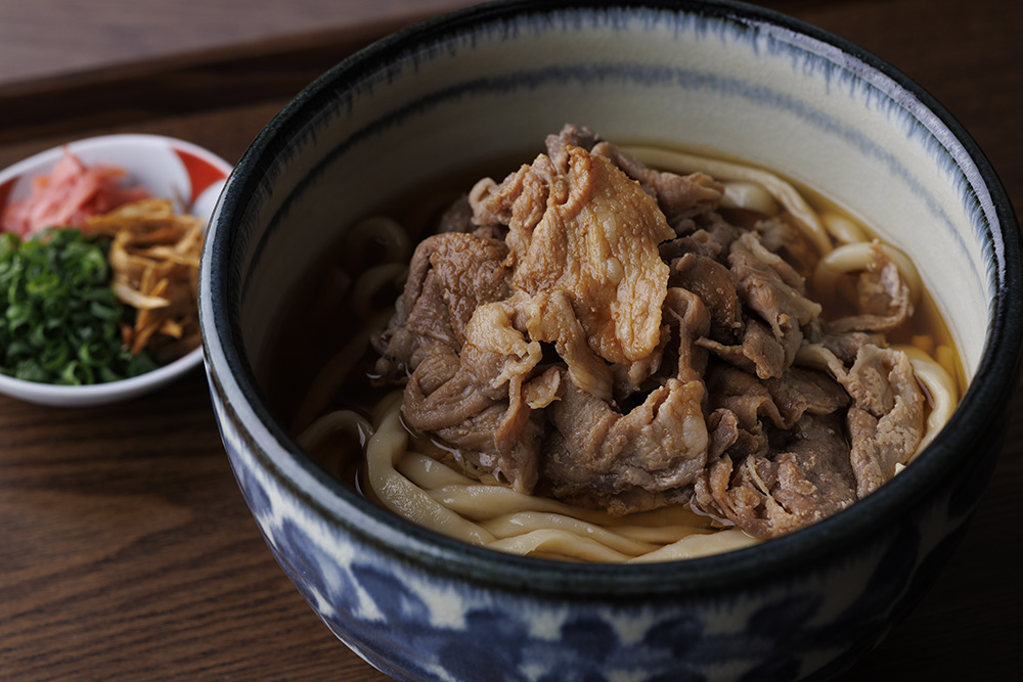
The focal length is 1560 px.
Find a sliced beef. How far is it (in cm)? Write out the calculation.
Position in the image: (649, 347)
Endpoints: (411, 277), (919, 428)
Apparent size = sqrt((919 - 411)^2 + (428 - 277)^2) = 530 px
Actual size: about 11.3 cm
Depth = focal length * actual size / apparent size = 1560 * 11.3 / 530 = 33.3 cm
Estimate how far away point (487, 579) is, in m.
0.266
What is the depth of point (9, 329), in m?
0.434
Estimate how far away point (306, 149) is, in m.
0.347
